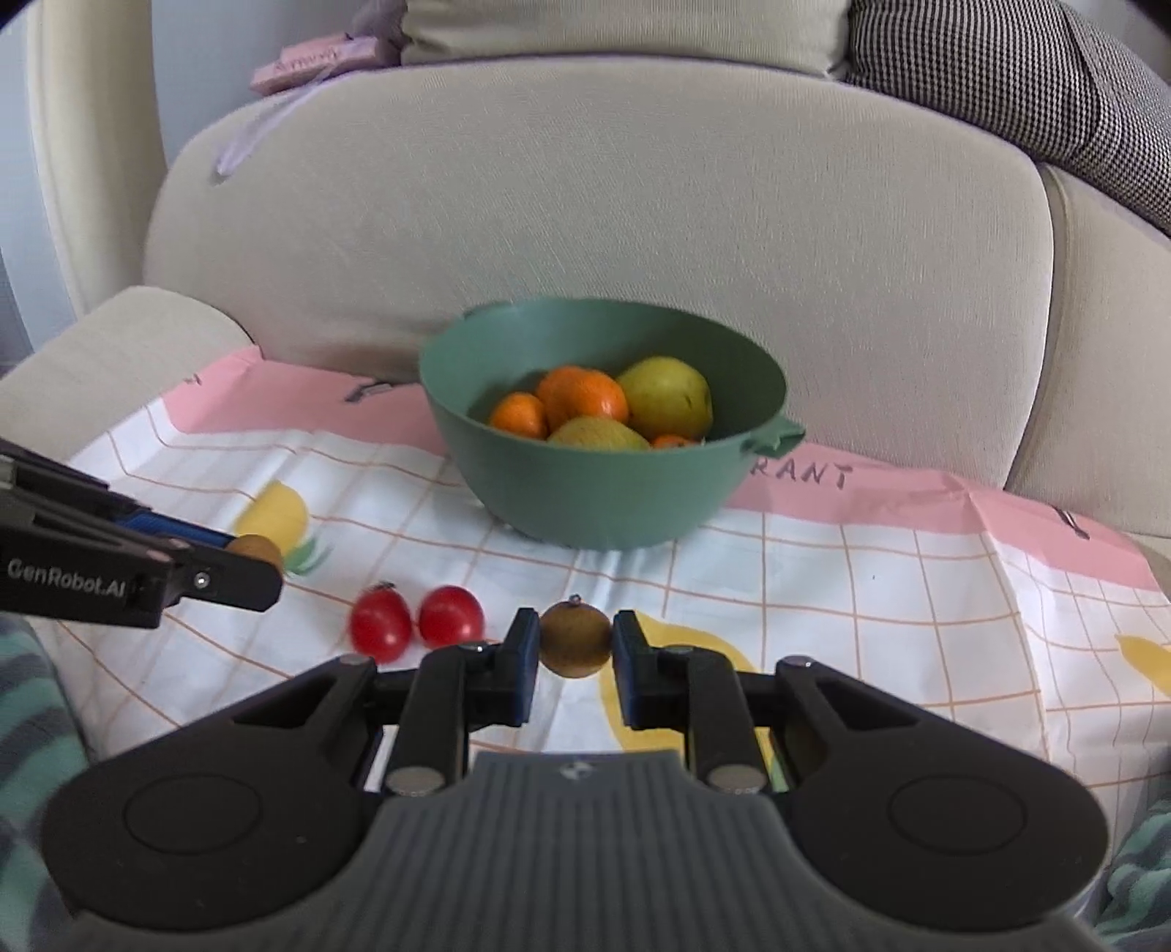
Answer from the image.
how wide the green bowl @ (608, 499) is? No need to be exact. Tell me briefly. The green bowl @ (608, 499) measures 167 millimetres across.
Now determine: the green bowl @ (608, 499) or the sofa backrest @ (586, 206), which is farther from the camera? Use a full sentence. Of the pair the green bowl @ (608, 499) and the sofa backrest @ (586, 206), the one farther out is the sofa backrest.
